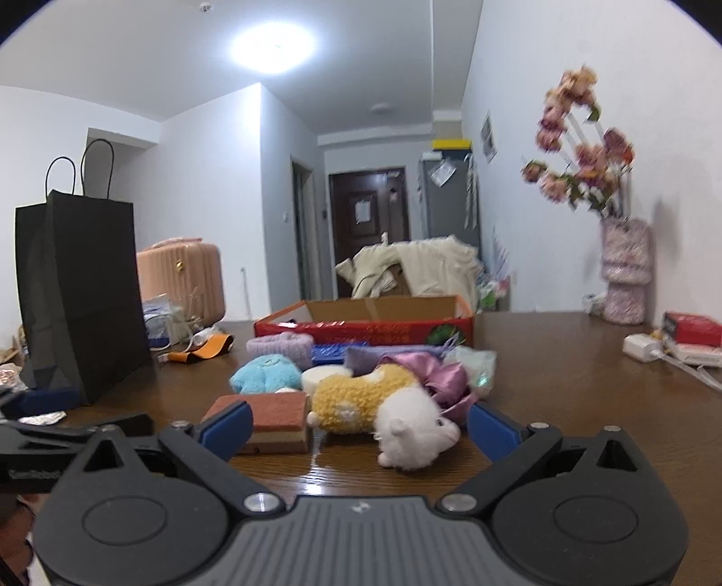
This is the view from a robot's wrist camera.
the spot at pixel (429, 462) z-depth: 24 cm
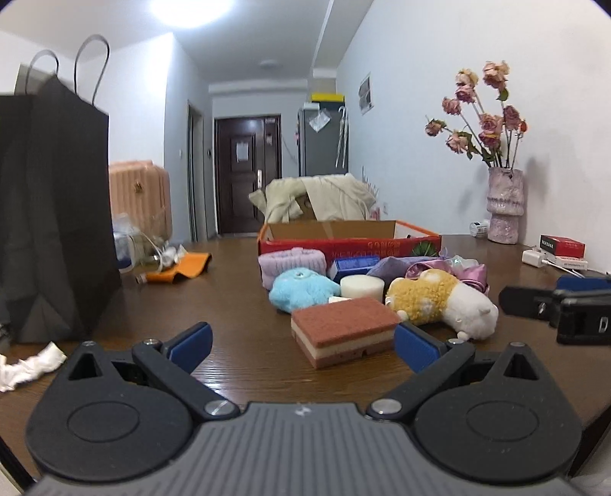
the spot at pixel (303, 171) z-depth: 319 cm
